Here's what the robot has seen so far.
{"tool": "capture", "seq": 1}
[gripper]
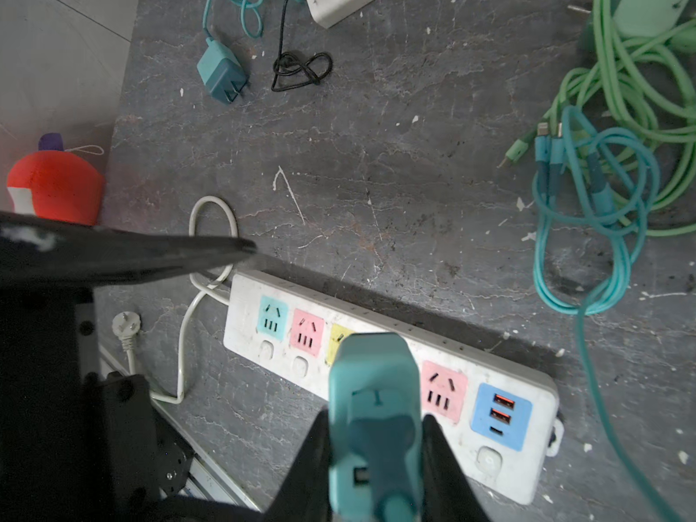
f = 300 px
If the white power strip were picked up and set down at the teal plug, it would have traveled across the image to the left.
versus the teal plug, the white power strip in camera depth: closer
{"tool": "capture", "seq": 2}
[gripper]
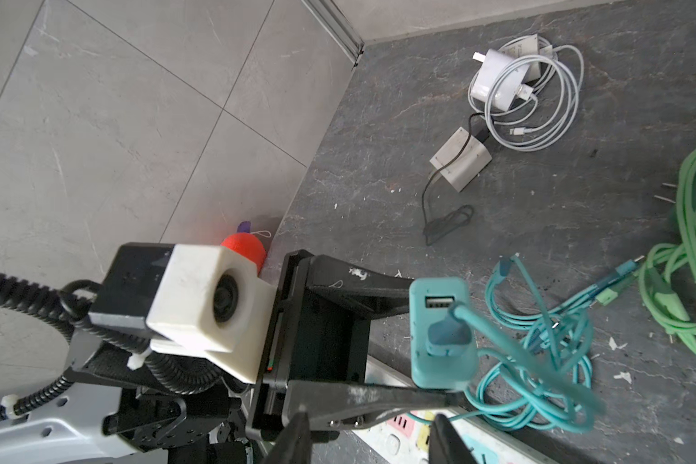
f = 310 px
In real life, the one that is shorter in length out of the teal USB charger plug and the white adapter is the teal USB charger plug.
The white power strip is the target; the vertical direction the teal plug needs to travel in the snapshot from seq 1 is down.
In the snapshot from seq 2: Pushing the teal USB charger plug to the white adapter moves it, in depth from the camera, farther
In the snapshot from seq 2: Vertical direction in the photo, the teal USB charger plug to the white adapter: up.
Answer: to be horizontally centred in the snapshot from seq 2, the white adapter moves left.
